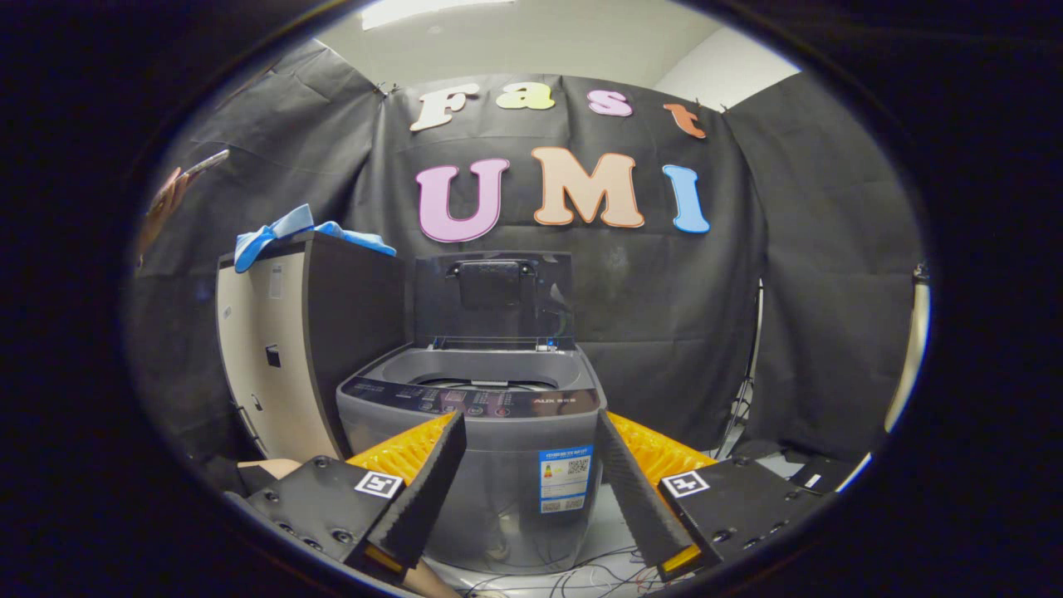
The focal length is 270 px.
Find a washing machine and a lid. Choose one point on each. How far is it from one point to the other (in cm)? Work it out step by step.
Washing machine: pixel (492, 364), depth ≈ 52.4 cm
Lid: pixel (492, 296), depth ≈ 57.6 cm
Gap in the image plane ≈ 15.7 cm
Depth gap = 57.6 - 52.4 = 5.2 cm
Total distance = sqrt(gap in the image plane^2 + depth gap^2) = sqrt(15.7^2 + 5.2^2) = 16.5 cm
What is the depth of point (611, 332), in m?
0.79
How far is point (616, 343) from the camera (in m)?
0.79
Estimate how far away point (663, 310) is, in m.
0.79
